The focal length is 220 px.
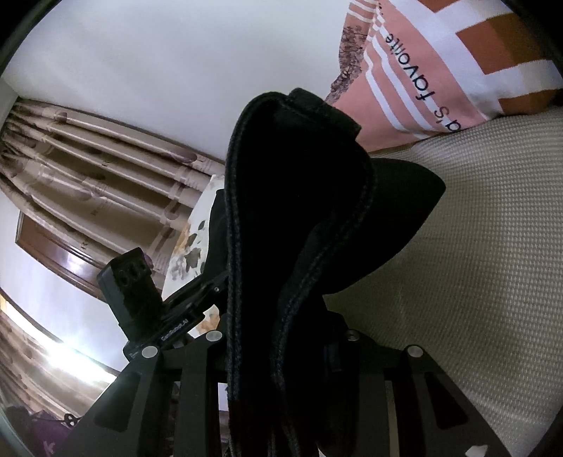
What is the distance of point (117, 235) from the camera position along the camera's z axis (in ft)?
2.803

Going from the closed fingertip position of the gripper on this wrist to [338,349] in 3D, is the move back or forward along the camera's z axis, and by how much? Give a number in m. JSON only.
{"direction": "back", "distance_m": 0.054}

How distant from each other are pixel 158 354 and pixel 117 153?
1143 mm

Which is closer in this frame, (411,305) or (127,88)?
(411,305)

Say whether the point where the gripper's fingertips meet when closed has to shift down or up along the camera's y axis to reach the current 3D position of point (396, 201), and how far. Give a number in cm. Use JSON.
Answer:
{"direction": "up", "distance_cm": 5.5}

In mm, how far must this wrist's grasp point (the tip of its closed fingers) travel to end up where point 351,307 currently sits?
93

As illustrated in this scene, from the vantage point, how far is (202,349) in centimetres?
7.1

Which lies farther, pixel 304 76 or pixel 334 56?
pixel 304 76

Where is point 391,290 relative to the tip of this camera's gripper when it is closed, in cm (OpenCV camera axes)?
(8.9, 0.5, 2.7)

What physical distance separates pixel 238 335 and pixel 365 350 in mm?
48

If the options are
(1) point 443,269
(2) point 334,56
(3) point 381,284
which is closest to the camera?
(1) point 443,269

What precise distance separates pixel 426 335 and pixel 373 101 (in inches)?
7.49

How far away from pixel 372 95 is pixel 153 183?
1002 mm

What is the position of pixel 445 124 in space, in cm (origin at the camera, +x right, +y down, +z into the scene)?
(12.8, -8.9, 11.4)

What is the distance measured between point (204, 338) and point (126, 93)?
0.943 m

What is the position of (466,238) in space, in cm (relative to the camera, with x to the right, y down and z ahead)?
(12.6, -0.1, 10.7)

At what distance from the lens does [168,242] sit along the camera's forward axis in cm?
98.9

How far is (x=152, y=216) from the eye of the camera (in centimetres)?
91.8

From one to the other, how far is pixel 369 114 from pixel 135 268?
0.949ft

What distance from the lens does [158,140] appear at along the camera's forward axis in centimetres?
87.3

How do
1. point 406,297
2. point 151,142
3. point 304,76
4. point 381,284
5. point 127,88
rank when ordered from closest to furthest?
1. point 406,297
2. point 381,284
3. point 304,76
4. point 127,88
5. point 151,142

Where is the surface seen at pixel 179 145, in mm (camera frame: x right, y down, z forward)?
(-527, -488, 969)

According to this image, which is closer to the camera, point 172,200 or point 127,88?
point 127,88

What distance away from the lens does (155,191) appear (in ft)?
2.947

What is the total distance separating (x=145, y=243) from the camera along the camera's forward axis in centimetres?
92.0

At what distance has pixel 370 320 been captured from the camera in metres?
0.163

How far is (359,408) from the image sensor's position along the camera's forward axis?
4.6cm
